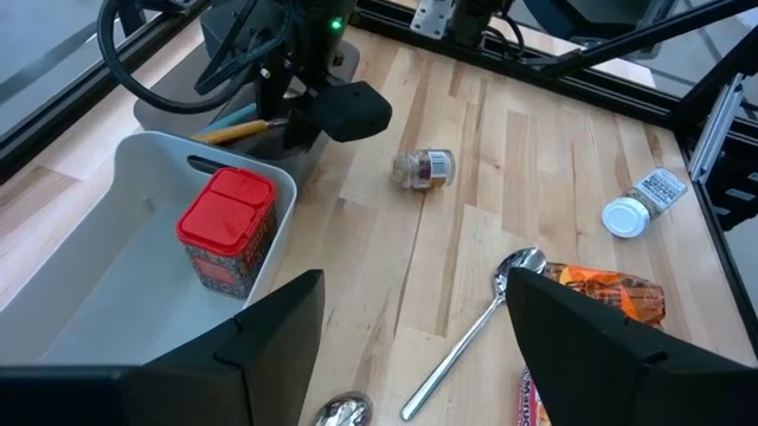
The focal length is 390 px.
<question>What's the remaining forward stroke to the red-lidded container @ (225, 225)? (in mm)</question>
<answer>Approximately 139 mm.</answer>
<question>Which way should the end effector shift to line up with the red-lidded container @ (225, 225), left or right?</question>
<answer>I'm going with left.</answer>
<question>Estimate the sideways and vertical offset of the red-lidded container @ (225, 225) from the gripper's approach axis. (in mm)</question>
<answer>Move 114 mm to the left and 36 mm down.</answer>
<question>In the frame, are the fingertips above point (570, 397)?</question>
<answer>Yes.</answer>
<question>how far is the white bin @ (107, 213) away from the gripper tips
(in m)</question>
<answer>0.279 m, roughly.</answer>
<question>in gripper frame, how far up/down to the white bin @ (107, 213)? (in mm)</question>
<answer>For the arm to point straight at the white bin @ (107, 213), its up/down shift in the end effector's frame is 40 mm down.</answer>
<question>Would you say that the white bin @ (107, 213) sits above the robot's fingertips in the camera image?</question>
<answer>Yes.</answer>
